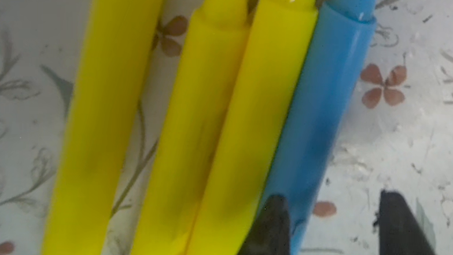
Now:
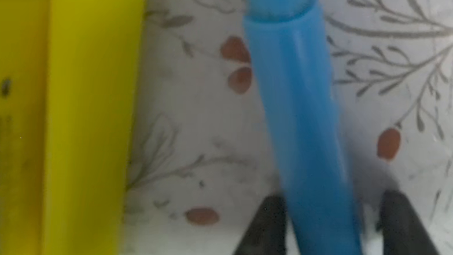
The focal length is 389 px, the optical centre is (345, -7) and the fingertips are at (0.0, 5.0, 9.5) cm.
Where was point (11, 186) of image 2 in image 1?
[193, 175]
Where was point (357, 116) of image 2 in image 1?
out of view
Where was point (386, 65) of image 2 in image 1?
out of view
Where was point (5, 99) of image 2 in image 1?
[209, 105]
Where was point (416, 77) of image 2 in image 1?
out of view
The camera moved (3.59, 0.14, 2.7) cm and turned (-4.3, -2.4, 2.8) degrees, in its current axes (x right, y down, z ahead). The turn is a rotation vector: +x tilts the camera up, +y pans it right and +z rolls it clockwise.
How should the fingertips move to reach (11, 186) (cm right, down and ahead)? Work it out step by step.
Same point in image 1: (193, 175)
Lens distortion: small
Without the rotation = (193, 175) rotated by (4.3, 2.4, -2.8) degrees = (224, 145)
Disparity in x = 224 - 11 = 213 px
Pixels from centre = 224 - 345 = -121 px
Depth = (focal length · move right - pixels from centre · move ahead) / disparity = (389 · 3.59 - (-121) · 2.7) / 213 = (1396.51 - (-326.7)) / 213 = 1723.21 / 213 = 8.1 cm
Right of the camera ≈ -6.9 cm
Down from the camera ≈ 3.8 cm
From the fingertips = (right, down, depth) - fingertips = (-6.9, 3.8, 8.1) - (0.0, 5.0, 9.5) = (-6.9, -1.2, -1.4) cm
Between the fingers? no
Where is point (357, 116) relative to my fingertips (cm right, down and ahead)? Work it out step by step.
Same point in image 1: out of view, so can't triangulate
Depth by eye ≈ 8.7 cm
Right of the camera = (x - centre x) · depth / focal length = (357 - 345) · 8.7 / 389 = 0.3 cm
Down from the camera = (y - centre y) · depth / focal length = (116 - (-7)) · 8.7 / 389 = 2.8 cm
From the fingertips = (right, down, depth) - fingertips = (0.3, 2.8, 8.7) - (0.0, 5.0, 9.5) = (0.3, -2.2, -0.8) cm
Between the fingers? no
